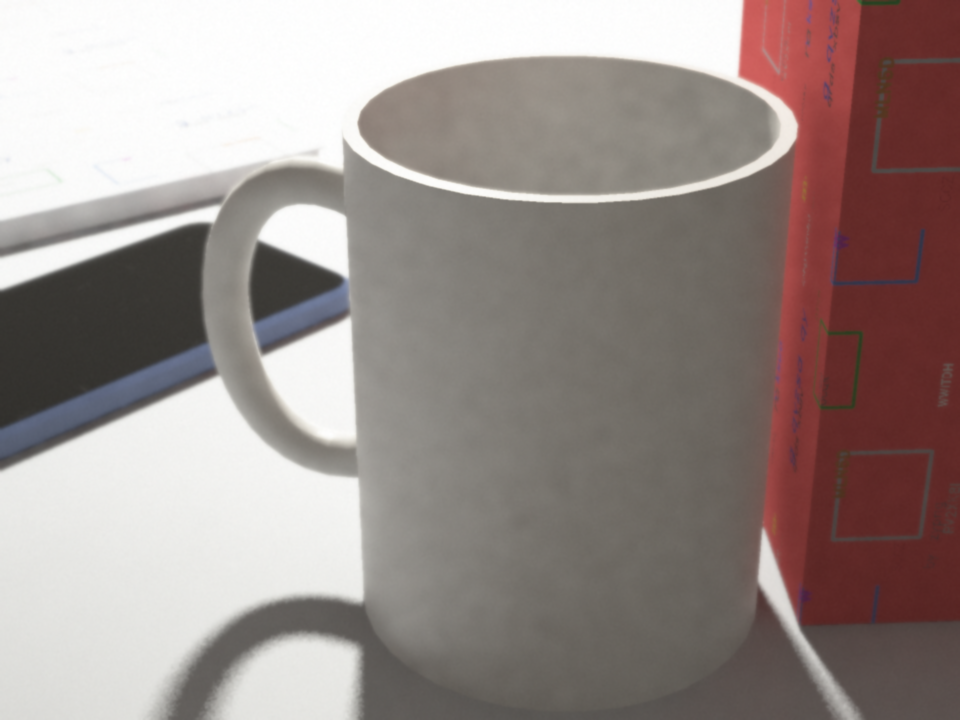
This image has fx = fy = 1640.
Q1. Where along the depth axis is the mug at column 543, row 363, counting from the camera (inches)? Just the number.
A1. 11.3

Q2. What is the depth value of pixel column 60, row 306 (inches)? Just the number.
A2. 18.5

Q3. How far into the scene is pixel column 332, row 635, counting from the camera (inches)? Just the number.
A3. 13.6

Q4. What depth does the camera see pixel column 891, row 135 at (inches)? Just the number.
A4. 11.7

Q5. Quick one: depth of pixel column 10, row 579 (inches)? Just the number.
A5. 14.3

